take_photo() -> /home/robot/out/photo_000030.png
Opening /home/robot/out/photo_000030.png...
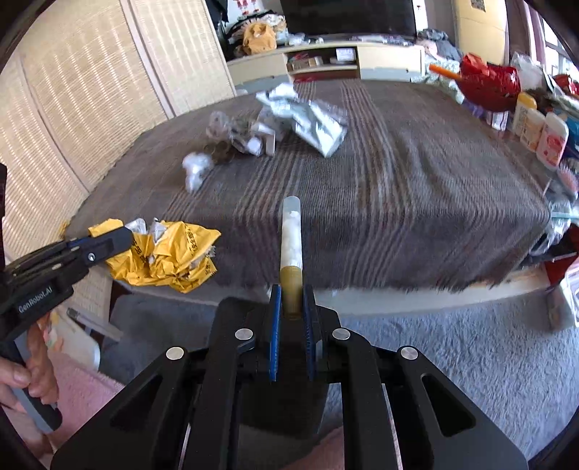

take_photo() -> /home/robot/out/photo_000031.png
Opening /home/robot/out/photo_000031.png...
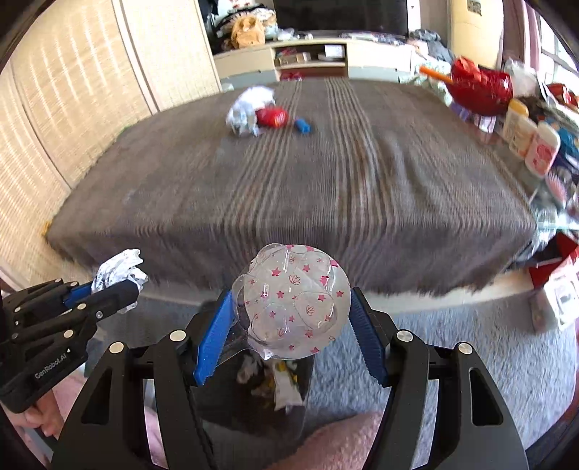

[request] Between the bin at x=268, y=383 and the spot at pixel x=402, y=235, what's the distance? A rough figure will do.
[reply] approximately 41 centimeters
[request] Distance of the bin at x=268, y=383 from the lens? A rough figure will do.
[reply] approximately 41 centimeters
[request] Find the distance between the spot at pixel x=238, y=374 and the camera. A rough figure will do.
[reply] approximately 43 centimeters
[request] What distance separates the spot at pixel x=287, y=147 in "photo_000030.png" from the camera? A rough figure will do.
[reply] approximately 29 centimeters
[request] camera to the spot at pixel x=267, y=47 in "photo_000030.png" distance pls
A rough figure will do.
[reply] approximately 114 centimeters
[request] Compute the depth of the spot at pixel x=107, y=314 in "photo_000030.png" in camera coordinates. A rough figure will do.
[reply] approximately 56 centimeters
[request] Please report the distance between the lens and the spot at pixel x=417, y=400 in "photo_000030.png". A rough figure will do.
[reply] approximately 4 centimeters
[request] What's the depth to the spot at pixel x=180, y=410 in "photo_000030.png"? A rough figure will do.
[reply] approximately 4 centimeters
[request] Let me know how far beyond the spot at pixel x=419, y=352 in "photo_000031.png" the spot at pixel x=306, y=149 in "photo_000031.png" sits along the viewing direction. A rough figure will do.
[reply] approximately 21 centimeters
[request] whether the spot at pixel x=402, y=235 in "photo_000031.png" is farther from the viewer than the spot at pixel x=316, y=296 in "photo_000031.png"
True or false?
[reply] true
